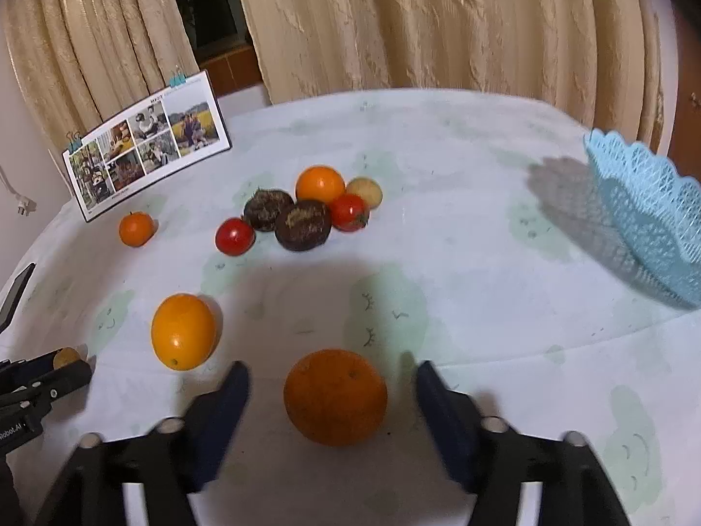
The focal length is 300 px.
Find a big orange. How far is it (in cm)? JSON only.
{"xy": [321, 183], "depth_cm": 20.3}
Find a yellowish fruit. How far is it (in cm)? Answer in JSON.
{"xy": [363, 187], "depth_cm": 21.0}
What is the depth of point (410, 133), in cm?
31.6
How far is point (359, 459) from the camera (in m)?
0.107
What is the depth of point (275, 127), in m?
0.425
